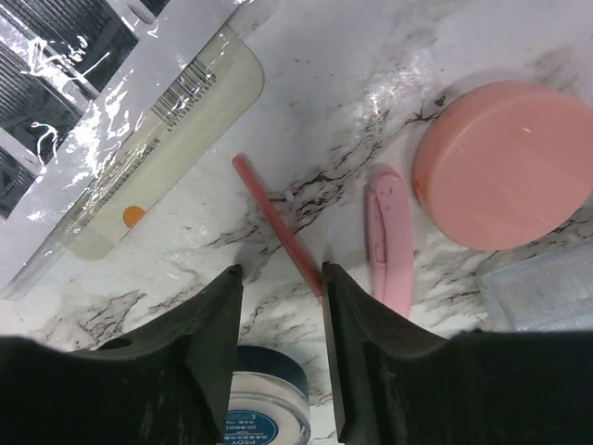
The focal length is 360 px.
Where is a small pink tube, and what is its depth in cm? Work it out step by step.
Location: (388, 246)
Opposite edges: (366, 243), (412, 240)
Span in pixels = sqrt((412 - 366)^2 + (243 - 240)^2) = 46 px
Real span: about 1.8 cm
Distance from the camera = focal length * real span / span in pixels = 360 * 1.8 / 46 = 14.1 cm
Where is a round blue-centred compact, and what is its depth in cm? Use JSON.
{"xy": [264, 413], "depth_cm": 16.3}
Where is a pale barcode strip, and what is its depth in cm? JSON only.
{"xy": [162, 154], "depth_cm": 12.2}
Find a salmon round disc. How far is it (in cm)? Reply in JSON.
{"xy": [505, 161], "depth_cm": 11.0}
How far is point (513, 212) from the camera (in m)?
0.119
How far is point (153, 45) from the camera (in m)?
0.104
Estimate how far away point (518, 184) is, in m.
0.114
